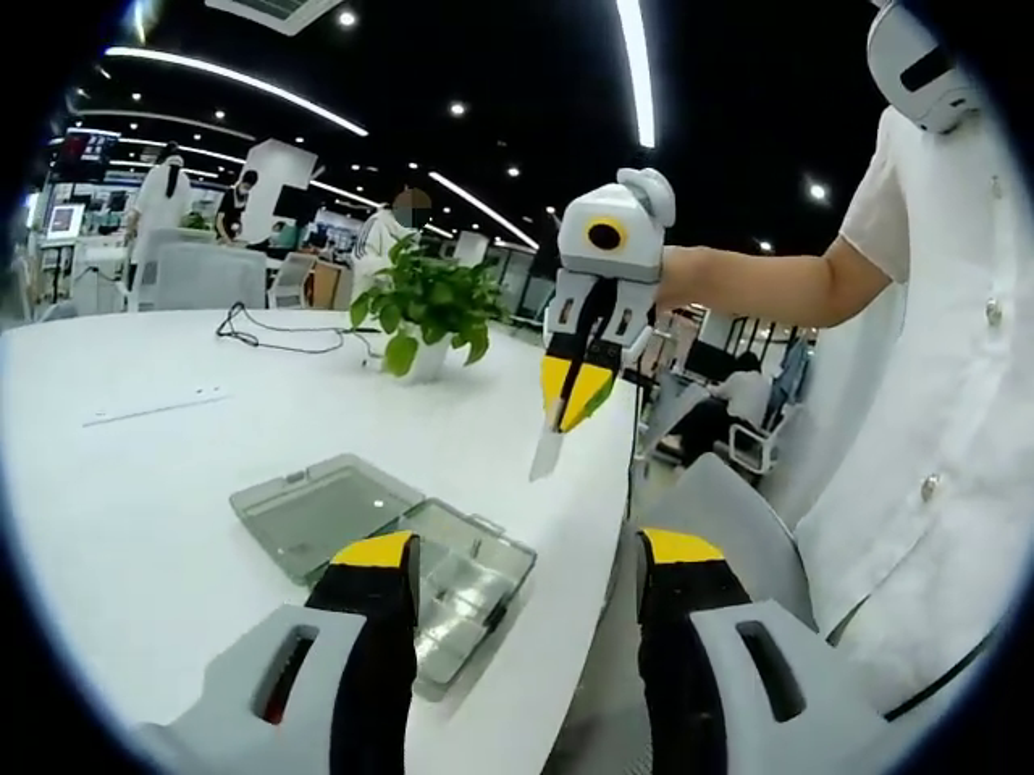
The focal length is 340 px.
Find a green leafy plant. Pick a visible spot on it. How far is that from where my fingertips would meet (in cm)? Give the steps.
Where the fingertips would meet: pixel (533, 544), depth ≈ 11.6 cm
Green leafy plant: pixel (432, 299), depth ≈ 66.2 cm
Forward = object depth − fingertip depth = 66.2 − 11.6 = 54.6 cm
Right of the fingertips ≈ -19.1 cm
Down from the fingertips ≈ -23.4 cm
Total distance = √(forward² + right² + down²) = √(54.6² + (-19.1)² + (-23.4)²) = 62.4 cm
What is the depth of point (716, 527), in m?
0.276
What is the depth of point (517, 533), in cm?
36.1
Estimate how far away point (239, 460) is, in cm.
27.8
